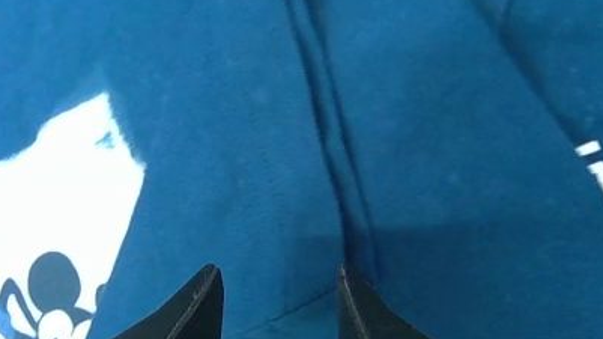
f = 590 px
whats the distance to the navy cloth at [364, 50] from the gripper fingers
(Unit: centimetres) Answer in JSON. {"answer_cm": 6.5}
